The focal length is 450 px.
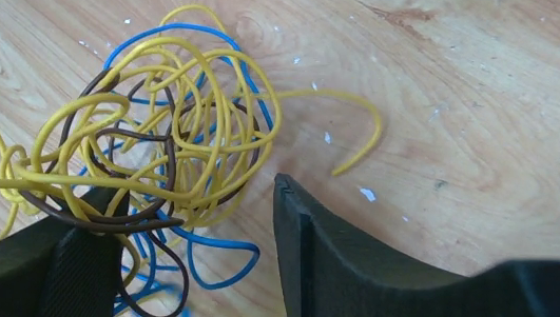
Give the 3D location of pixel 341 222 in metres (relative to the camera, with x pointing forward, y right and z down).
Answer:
(0.107, 0.013, 0.014)

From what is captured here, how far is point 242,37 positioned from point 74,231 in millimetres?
125

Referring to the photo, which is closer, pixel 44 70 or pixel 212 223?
pixel 212 223

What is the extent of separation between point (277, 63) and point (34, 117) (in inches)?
4.86

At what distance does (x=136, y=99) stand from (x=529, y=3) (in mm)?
159

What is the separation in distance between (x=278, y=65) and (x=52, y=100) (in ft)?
0.37

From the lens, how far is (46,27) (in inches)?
8.42

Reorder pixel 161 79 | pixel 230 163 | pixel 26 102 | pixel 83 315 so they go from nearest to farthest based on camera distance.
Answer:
pixel 83 315
pixel 230 163
pixel 161 79
pixel 26 102

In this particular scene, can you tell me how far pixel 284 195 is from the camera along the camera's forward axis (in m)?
0.12

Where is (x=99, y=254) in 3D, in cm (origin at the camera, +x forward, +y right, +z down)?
(10.3, -4.2, 2.3)

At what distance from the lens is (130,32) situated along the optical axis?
0.20 m

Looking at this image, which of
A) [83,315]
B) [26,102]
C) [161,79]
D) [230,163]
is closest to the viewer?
[83,315]

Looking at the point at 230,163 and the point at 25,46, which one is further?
the point at 25,46

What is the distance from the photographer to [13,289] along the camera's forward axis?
0.06m

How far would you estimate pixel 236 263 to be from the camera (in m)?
0.18

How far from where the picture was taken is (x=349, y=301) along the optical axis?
6.5 centimetres

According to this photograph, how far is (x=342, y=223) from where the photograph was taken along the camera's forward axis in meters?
0.10

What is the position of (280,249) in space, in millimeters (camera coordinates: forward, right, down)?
(129, 0, 25)

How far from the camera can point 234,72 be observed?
190 millimetres

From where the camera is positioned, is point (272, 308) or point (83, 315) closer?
point (83, 315)

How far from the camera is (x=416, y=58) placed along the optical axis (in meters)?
0.18

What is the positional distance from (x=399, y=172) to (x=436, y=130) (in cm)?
2.1

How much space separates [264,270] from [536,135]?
11.0 centimetres
